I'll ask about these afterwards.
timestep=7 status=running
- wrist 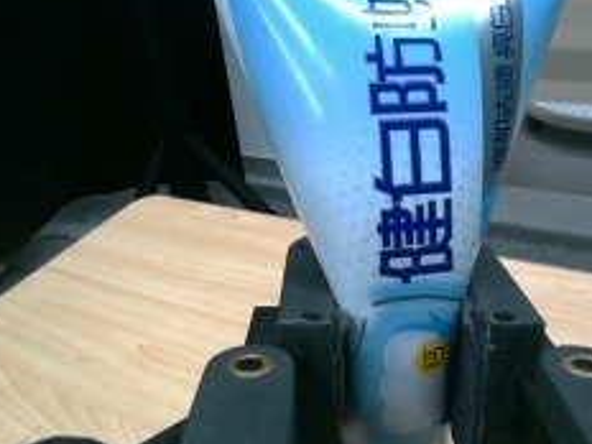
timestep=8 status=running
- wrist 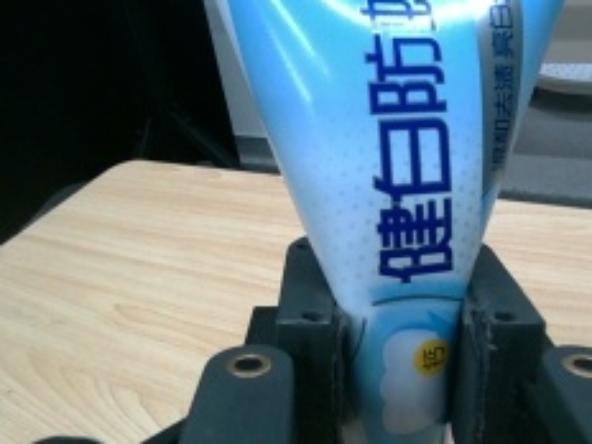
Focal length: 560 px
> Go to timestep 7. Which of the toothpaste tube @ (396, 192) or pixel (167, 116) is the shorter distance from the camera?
the toothpaste tube @ (396, 192)
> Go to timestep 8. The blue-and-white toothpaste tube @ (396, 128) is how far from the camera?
around 7cm
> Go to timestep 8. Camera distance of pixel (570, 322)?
around 29cm
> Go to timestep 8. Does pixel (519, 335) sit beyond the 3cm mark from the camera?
yes
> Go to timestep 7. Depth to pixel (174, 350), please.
around 39cm
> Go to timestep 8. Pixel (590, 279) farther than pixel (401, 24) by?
around 25cm
